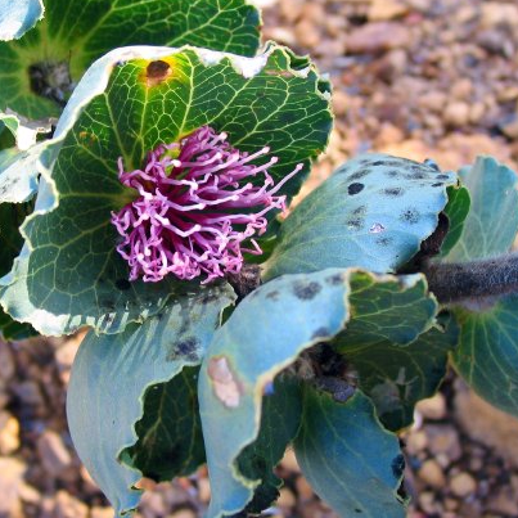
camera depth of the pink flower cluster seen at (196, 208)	0.27 meters
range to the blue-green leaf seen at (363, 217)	0.27 meters
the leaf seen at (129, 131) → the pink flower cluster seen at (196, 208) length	0.02 meters
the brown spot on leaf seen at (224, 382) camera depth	0.23 meters
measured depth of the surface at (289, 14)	0.46 meters
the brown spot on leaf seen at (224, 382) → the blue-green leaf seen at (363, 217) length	0.05 meters
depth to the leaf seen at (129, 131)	0.27 meters
